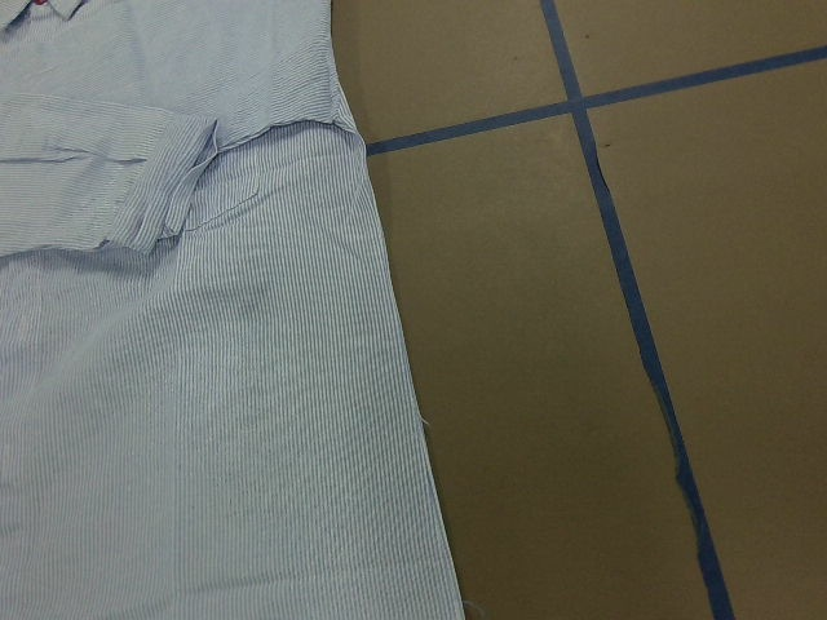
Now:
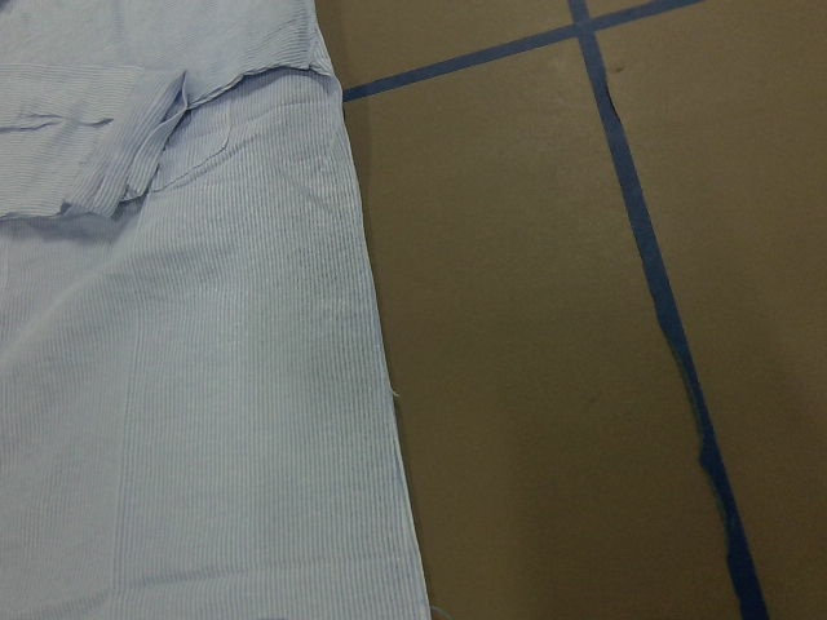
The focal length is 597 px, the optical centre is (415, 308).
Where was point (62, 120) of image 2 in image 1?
[89, 156]
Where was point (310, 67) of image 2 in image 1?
[334, 122]
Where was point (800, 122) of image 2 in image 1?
[752, 200]
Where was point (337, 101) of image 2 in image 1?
[361, 156]
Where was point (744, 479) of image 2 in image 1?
[710, 492]
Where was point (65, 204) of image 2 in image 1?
[105, 241]
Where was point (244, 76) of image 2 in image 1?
[272, 127]
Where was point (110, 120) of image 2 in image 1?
[142, 160]
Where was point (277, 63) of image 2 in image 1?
[304, 117]
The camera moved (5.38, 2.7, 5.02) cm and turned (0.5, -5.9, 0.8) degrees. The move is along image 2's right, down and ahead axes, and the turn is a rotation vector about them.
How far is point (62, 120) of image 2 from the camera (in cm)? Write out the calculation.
Match in image 1: (89, 156)
Lens distortion: small
Without the rotation = (89, 156) rotated by (-0.5, 5.9, -0.8) degrees = (163, 173)
Parallax in x = 163 − 62 = 101 px
Pixels from centre = 163 − 415 = -252 px
Depth = (focal length × move right − pixels from centre × move ahead) ÷ parallax = (597 × 5.38 − (-252) × 5.02) ÷ 101 = (3211.86 − (-1265.04)) ÷ 101 = 4476.9 ÷ 101 = 44.3 cm
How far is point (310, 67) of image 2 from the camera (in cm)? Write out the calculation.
Match in image 1: (334, 122)
Lens distortion: small
Without the rotation = (334, 122) rotated by (-0.5, 5.9, -0.8) degrees = (394, 130)
Parallax in x = 394 − 310 = 84 px
Pixels from centre = 394 − 415 = -21 px
Depth = (focal length × move right − pixels from centre × move ahead) ÷ parallax = (597 × 5.38 − (-21) × 5.02) ÷ 84 = (3211.86 − (-105.42)) ÷ 84 = 3317.28 ÷ 84 = 39.5 cm
